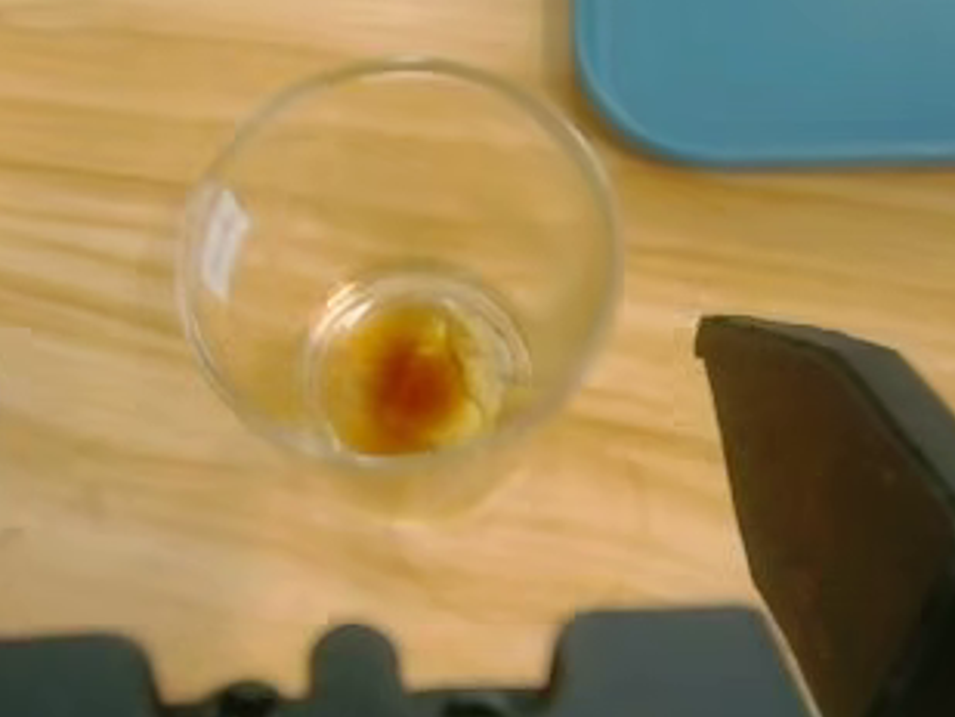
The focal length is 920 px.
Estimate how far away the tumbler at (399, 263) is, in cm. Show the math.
Actual span ≈ 11.0 cm
Endpoints: (306, 451), (493, 78)
Span in pixels = sqrt((493 - 306)^2 + (451 - 78)^2) = 417 px
Distance from the camera = focal length * actual span / span in pixels = 920 * 11.0 / 417 = 24.3 cm
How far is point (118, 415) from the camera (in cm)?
24.1
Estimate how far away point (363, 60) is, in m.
0.250
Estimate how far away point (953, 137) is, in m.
0.222
